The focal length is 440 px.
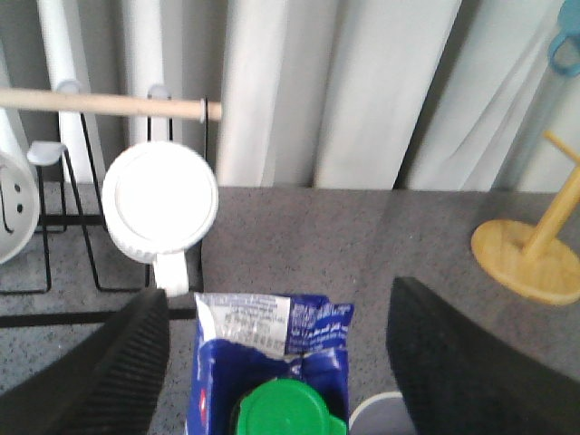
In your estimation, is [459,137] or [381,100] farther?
[459,137]

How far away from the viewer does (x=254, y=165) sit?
1.846 ft

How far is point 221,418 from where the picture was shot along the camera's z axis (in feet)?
0.515

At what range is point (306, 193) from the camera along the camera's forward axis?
1.952 ft

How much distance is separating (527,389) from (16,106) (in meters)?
0.366

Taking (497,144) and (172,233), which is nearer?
(172,233)

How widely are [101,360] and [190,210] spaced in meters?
0.232

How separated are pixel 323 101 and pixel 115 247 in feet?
1.002

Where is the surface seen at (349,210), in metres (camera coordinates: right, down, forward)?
(0.076, 0.017, 0.574)

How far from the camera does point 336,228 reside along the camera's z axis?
54.1cm

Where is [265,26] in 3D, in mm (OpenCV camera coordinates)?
(-26, -171, 446)

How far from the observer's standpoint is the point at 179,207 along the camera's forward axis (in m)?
0.305

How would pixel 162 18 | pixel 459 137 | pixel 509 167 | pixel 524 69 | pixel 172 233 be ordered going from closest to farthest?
pixel 172 233
pixel 162 18
pixel 524 69
pixel 459 137
pixel 509 167

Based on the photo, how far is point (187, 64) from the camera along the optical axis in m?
0.487

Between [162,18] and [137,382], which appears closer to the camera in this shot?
[137,382]

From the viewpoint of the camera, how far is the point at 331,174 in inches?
23.94

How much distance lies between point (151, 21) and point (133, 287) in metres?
0.252

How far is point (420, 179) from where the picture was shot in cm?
64.1

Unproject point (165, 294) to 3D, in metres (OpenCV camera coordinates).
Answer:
(-0.030, 0.024, 0.108)

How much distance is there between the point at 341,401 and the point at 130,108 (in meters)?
0.272

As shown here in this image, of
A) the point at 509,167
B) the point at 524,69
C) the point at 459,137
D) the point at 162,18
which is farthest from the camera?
the point at 509,167

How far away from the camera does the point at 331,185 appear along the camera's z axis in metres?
0.620

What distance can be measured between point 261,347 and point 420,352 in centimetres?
8.8
